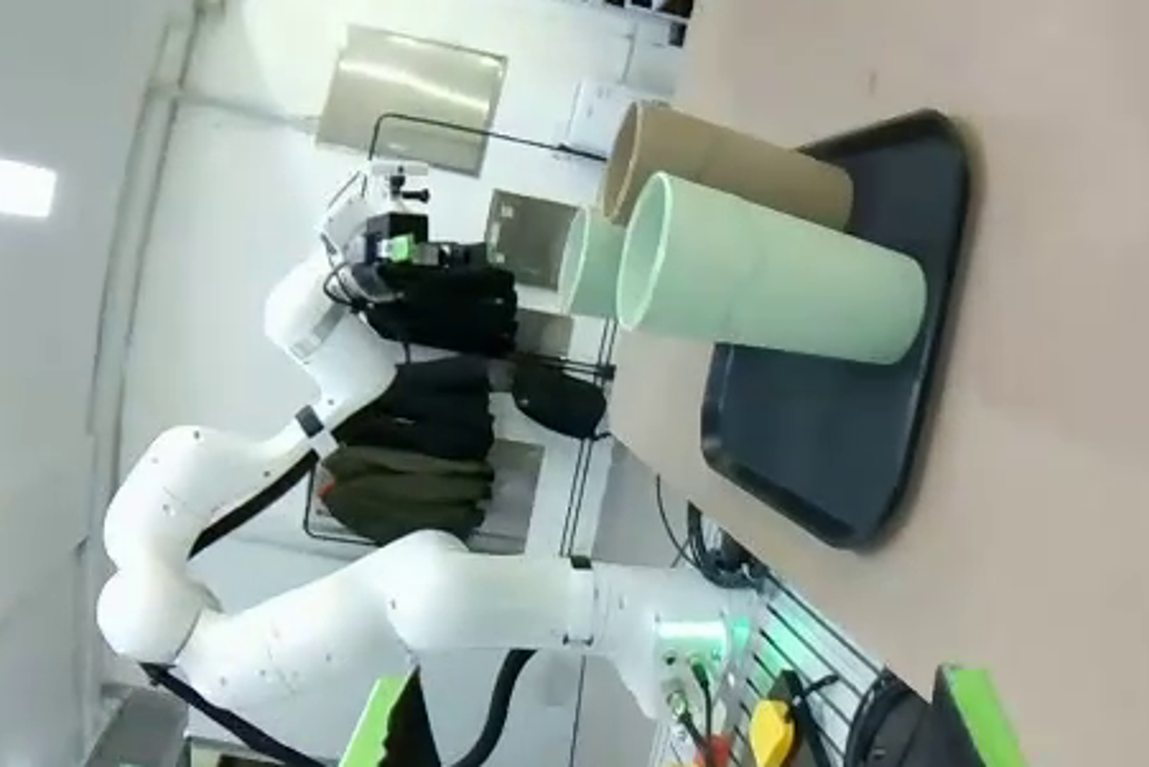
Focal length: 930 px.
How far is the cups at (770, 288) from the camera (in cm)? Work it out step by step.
True size ≈ 7.3 cm
Endpoints: (760, 348), (784, 216)
Size in pixels = √((784 - 760)² + (348 - 216)²) = 134 px
Depth = focal length · true size / size in pixels = 930 · 7.3 / 134 = 50.7 cm
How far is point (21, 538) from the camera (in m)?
2.957
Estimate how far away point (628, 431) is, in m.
1.098
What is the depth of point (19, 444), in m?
2.910
